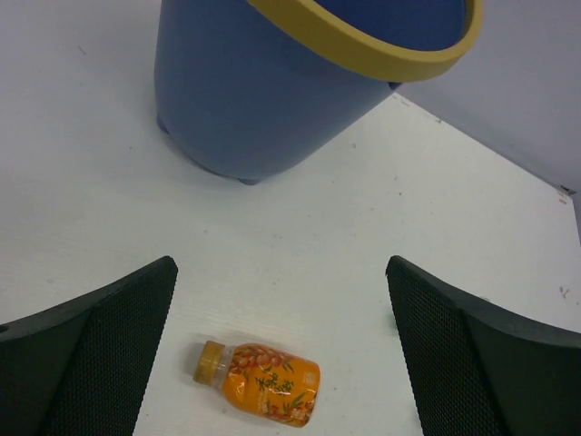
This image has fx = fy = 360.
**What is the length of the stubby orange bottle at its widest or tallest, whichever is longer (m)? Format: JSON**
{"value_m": 0.117}

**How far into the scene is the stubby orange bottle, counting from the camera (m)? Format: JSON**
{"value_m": 0.325}

